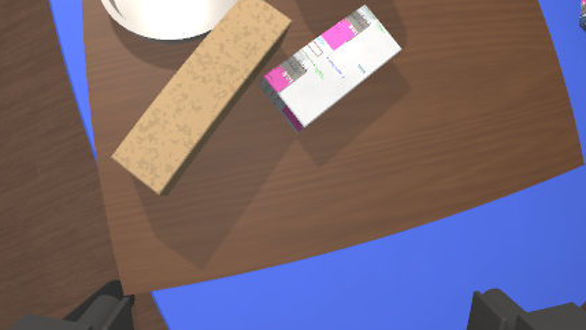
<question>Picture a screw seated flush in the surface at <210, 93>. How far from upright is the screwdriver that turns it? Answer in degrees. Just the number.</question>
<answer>0</answer>
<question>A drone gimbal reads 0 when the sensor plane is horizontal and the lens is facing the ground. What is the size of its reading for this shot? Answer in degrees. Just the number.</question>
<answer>12</answer>
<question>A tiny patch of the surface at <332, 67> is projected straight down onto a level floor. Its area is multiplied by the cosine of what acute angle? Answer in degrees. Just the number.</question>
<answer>0</answer>
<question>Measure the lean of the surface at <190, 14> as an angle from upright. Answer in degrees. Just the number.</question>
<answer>90</answer>
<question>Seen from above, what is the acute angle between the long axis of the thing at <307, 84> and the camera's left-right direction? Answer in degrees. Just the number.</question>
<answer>39</answer>
